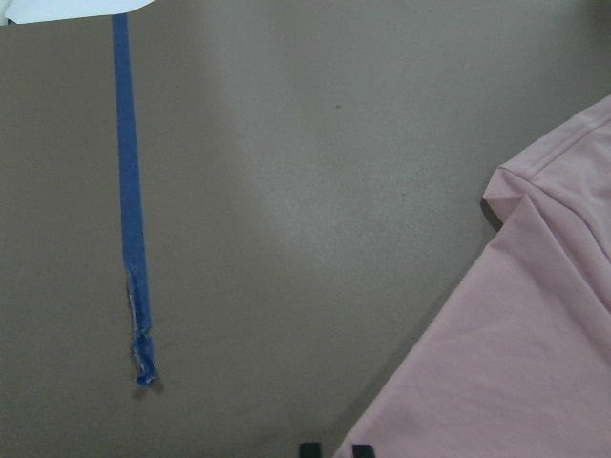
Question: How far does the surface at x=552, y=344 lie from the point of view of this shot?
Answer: 19.2 cm

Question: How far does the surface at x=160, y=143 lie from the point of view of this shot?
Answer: 24.2 cm

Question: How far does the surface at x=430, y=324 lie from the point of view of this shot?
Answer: 19.5 cm

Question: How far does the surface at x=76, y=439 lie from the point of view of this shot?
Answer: 16.4 cm

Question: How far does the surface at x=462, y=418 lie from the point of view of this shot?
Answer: 17.4 cm

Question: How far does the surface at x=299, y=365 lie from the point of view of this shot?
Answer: 18.3 cm

